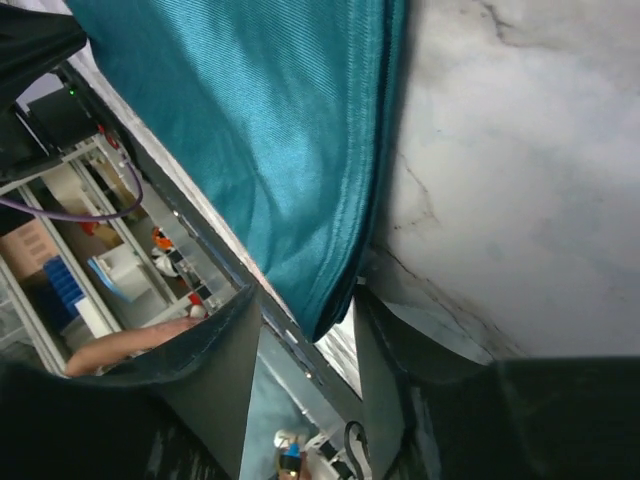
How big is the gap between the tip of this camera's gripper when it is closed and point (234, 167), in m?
0.059

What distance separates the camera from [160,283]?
2206mm

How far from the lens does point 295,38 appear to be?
0.086 m

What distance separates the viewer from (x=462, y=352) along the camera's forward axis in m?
0.117

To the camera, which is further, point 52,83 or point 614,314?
point 52,83

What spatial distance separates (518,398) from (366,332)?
2.88 inches

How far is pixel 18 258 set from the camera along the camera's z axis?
2229 mm

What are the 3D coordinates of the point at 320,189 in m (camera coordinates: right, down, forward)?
(-0.001, -0.015, 0.112)

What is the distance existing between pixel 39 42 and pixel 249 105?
0.184 m

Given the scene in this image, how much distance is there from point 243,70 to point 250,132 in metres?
0.020

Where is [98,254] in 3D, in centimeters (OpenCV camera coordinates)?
(-135.4, 7.5, 235.3)

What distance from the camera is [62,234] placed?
2374 millimetres

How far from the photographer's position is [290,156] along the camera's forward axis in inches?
4.59

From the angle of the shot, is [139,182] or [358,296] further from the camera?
[139,182]

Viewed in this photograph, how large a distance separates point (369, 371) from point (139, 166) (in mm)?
482

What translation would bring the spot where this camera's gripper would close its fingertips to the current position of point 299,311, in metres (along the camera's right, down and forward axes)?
(-0.003, 0.007, 0.002)

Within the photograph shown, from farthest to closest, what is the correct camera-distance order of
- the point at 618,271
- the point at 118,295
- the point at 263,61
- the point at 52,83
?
the point at 118,295 → the point at 52,83 → the point at 263,61 → the point at 618,271

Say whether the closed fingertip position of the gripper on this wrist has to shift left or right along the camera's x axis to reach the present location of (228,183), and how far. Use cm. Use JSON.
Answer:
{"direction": "left", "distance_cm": 3.5}

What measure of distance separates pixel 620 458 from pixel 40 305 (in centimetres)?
270.2

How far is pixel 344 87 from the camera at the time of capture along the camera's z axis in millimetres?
82

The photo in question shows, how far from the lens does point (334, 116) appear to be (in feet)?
0.297

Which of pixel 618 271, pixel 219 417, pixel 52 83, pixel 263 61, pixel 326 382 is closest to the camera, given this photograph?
pixel 618 271

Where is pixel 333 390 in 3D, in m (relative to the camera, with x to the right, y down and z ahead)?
(0.010, 0.134, 0.354)

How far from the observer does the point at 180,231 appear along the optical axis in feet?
1.990

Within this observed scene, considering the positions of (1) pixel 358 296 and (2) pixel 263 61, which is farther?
(1) pixel 358 296

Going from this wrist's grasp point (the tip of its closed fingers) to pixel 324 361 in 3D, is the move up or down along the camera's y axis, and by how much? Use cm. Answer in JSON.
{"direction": "down", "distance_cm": 7.7}

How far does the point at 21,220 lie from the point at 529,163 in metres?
2.975
